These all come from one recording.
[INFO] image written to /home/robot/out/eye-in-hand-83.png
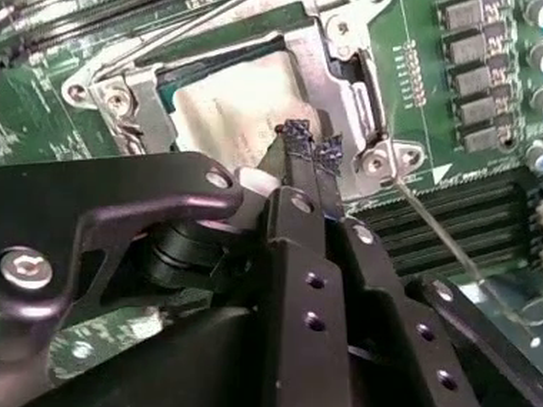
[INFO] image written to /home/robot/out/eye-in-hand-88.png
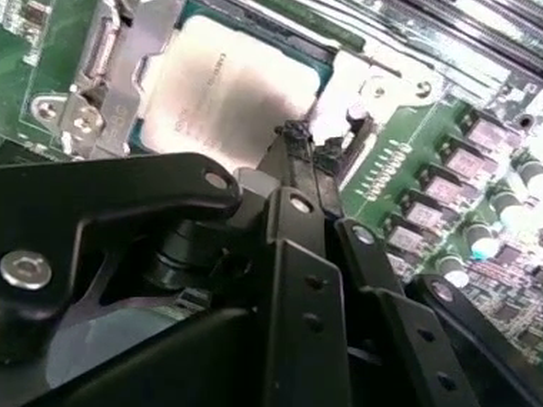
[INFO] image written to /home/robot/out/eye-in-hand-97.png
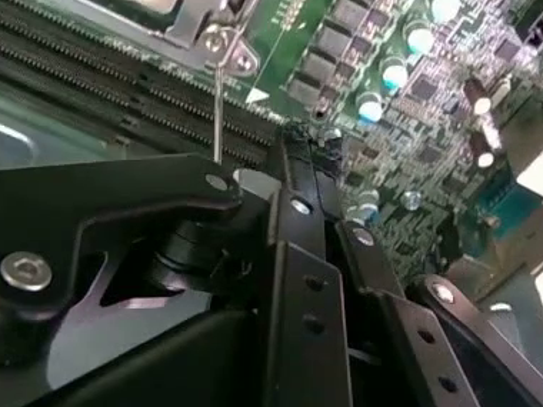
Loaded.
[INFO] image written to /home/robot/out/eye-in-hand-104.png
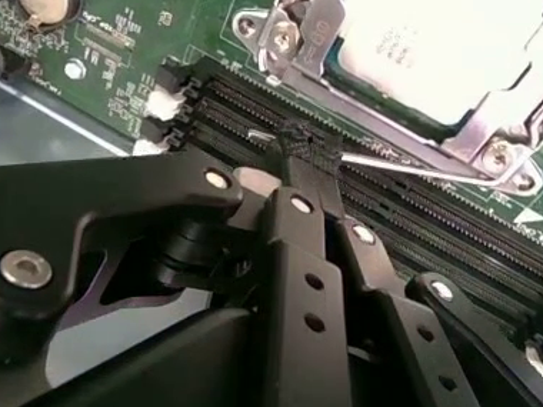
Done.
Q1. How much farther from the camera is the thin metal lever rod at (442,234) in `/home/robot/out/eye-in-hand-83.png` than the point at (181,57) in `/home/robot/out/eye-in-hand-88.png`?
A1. 52 millimeters

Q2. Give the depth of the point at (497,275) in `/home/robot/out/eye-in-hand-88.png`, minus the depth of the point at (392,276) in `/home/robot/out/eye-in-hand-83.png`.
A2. 82 millimeters

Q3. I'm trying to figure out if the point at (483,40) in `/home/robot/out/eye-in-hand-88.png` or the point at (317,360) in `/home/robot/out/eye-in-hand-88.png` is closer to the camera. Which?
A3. The point at (317,360) in `/home/robot/out/eye-in-hand-88.png`

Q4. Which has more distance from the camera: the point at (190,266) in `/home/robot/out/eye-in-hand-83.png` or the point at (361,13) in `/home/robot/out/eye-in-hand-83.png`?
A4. The point at (361,13) in `/home/robot/out/eye-in-hand-83.png`

